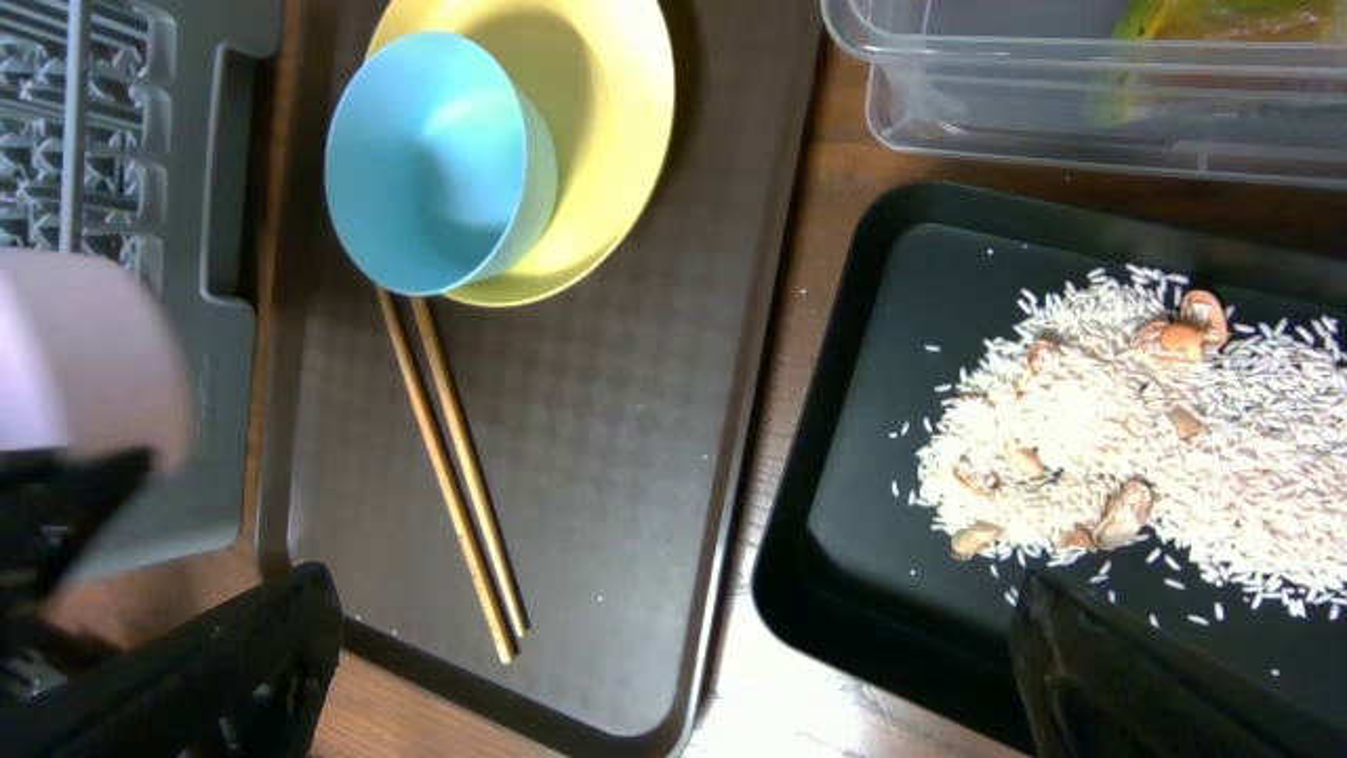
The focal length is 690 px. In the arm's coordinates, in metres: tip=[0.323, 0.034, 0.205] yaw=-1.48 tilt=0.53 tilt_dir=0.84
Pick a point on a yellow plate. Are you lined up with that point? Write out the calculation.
Yellow plate: pixel (581, 51)
Spot straight below the gripper: (855, 436)
Offset right in the picture ≈ -0.130 m
Offset up in the picture ≈ 0.180 m
Picture right, in the arm's axes = (cos(yaw), sin(yaw)) = (cos(-1.48), sin(-1.48)) = (0.091, -0.996)
Picture up, in the arm's axes = (-sin(yaw), cos(yaw)) = (0.996, 0.091)
Move = offset right × picture right + offset up × picture up = -0.130 × (0.091, -0.996) + 0.180 × (0.996, 0.091) = (0.167, 0.146) m
Target = tip + move = (0.323, 0.034) + (0.167, 0.146) = (0.490, 0.180) m
Length of the move = √(0.167² + 0.146²) = 0.222 m
Lined up (within 0.02 m)? 0.222 ≥ 0.02, so no
